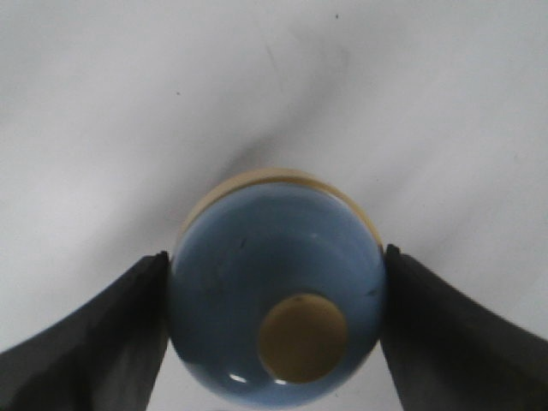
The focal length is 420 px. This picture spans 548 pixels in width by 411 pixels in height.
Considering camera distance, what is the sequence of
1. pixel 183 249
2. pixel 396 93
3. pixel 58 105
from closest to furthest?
1. pixel 183 249
2. pixel 58 105
3. pixel 396 93

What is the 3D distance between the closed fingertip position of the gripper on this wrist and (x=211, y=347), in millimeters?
29

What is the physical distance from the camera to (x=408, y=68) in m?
0.18

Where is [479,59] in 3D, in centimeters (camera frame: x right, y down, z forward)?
(9.1, -5.7, 19.0)

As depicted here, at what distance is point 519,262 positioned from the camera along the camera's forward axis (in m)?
0.19

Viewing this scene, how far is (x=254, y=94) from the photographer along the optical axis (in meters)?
0.17

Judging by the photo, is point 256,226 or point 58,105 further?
point 58,105

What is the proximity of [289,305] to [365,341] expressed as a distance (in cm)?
2.3

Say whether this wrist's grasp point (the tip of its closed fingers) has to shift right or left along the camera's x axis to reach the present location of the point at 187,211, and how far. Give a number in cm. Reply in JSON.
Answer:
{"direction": "left", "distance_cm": 3.4}

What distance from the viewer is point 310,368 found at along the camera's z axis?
8.7cm

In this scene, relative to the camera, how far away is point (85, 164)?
0.16 metres

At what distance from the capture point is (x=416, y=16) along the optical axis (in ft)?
0.60

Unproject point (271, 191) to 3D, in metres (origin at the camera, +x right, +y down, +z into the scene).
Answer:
(-0.001, 0.001, 0.101)

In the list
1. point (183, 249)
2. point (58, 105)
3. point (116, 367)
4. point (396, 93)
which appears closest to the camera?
point (116, 367)

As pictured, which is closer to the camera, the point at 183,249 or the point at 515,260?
the point at 183,249

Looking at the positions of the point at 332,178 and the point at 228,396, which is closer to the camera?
the point at 228,396

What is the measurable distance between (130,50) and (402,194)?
12.5cm

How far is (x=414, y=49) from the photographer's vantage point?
0.18m

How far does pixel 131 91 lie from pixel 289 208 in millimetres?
97

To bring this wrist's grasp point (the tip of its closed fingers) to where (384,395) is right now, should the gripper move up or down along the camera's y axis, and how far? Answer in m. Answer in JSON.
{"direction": "down", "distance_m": 0.055}

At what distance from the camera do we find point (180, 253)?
0.10 m

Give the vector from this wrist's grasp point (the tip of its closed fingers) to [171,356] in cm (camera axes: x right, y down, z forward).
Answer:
(-4.0, 3.2, 4.9)

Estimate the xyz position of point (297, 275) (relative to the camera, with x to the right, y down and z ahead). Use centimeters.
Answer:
(0.5, 1.8, 8.9)

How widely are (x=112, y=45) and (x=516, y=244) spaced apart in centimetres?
19.0

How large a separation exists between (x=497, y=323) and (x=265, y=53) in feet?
0.43

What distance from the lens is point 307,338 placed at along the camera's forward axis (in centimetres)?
8.6
